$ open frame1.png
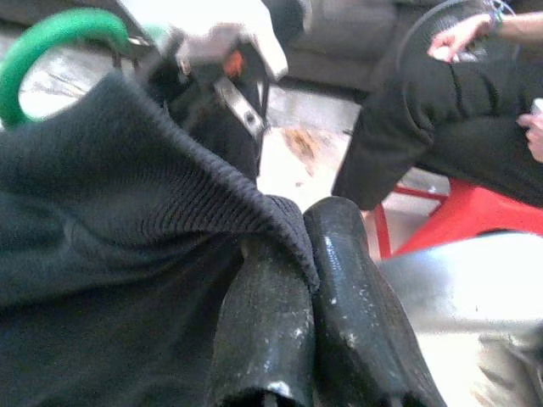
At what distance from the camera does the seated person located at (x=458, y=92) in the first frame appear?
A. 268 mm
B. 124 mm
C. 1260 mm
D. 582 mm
D
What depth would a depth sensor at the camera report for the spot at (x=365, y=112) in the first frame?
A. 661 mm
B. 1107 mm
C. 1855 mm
A
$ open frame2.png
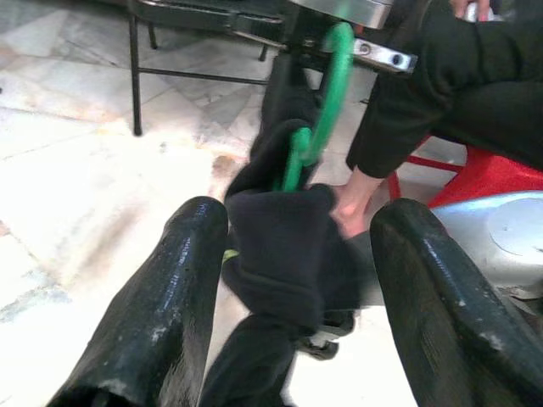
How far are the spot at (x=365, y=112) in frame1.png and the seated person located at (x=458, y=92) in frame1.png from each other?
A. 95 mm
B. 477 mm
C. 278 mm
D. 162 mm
D
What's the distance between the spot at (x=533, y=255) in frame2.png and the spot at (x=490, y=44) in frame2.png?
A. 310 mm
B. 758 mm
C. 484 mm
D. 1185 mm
C
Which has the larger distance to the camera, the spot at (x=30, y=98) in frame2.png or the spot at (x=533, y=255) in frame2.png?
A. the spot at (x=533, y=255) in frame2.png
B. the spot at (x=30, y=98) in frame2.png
B
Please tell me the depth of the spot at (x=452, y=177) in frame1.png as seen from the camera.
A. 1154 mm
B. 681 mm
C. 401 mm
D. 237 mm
B
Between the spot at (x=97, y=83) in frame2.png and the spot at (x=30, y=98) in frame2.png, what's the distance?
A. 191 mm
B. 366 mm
A
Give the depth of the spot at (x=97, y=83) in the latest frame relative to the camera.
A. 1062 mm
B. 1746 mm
A
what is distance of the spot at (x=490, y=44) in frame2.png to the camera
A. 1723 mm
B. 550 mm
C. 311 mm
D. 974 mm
B
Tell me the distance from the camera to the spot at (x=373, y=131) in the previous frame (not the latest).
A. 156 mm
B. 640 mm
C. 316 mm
B
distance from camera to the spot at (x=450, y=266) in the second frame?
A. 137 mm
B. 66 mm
B
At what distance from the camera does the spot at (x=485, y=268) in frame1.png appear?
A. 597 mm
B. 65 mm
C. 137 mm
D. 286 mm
D
